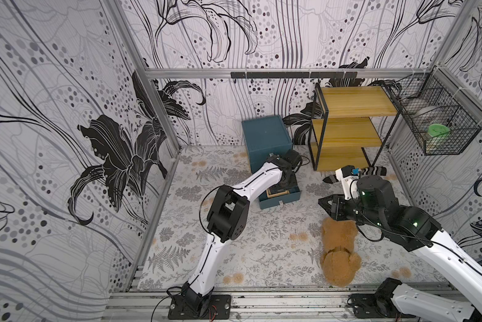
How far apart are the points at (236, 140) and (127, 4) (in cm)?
69.3
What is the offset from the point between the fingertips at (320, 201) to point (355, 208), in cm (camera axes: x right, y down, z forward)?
6.3, -0.1, -12.3
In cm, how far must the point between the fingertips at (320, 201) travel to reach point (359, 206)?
14.5
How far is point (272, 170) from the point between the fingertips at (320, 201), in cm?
17.2
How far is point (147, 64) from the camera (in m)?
0.92
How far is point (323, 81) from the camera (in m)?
0.99
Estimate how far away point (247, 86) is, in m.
1.01
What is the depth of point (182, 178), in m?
1.11
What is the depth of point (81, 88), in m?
0.65
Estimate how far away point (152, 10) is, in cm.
77.5
